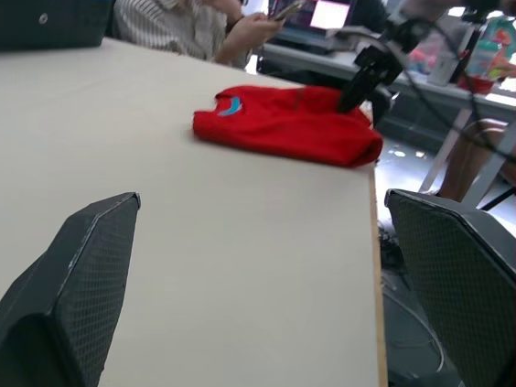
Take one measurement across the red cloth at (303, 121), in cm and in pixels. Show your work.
True size ≈ 20.9 cm
Edge pixels: (216, 106), (379, 135)
Size in pixels = √((379 − 216)² + (135 − 106)²) = 166 px
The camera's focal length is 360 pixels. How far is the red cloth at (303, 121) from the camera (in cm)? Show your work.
Distance from the camera = focal length × true size ÷ size in pixels = 360 × 20.9 ÷ 166 = 45.3 cm
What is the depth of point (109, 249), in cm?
7.8
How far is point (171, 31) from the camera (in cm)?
95.9
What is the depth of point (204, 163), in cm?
35.6
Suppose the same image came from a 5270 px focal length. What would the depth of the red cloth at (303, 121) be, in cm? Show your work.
Distance from the camera = focal length × true size ÷ size in pixels = 5270 × 20.9 ÷ 166 = 663.5 cm
